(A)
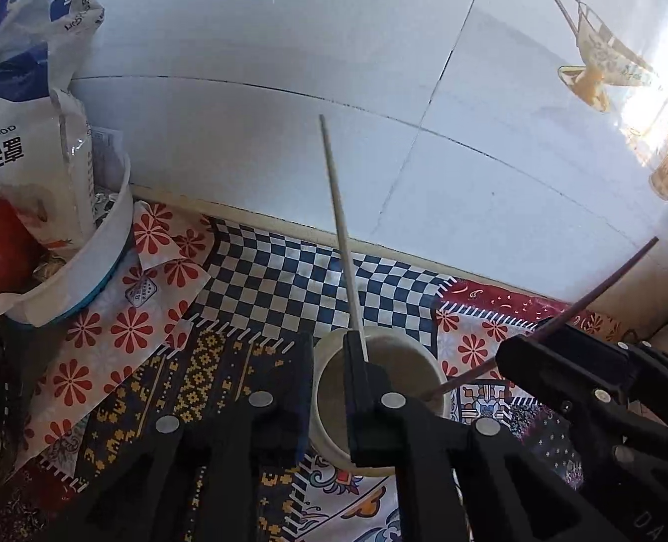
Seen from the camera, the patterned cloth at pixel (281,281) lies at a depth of 0.29 m.
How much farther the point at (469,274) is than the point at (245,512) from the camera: 0.25 m.
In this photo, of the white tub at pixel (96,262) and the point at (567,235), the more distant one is the point at (567,235).
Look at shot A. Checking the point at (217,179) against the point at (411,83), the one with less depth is the point at (411,83).
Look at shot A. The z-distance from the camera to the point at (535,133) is 0.17 m.
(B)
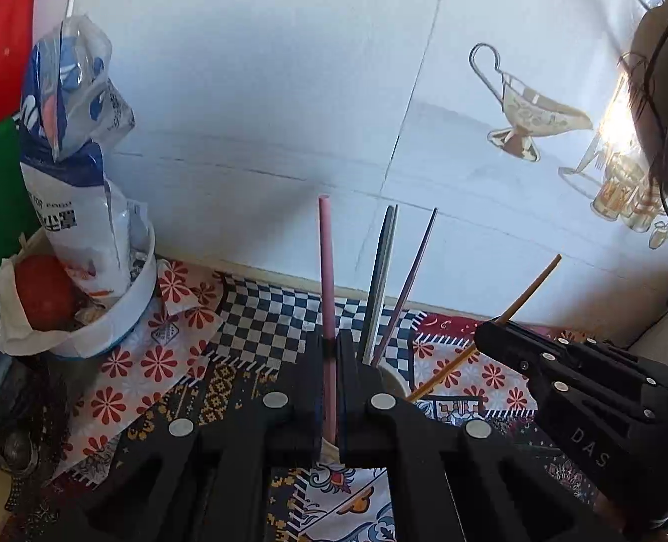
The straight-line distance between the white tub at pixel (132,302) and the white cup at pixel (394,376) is 0.24 m.
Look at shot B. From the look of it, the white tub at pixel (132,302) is 0.24 m from the camera.
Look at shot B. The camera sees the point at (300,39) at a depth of 0.17 m.
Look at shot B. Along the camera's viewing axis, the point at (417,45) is 0.17 m out.
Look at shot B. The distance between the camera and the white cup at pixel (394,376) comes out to 0.24 m.
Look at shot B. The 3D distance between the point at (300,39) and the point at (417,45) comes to 0.08 m.
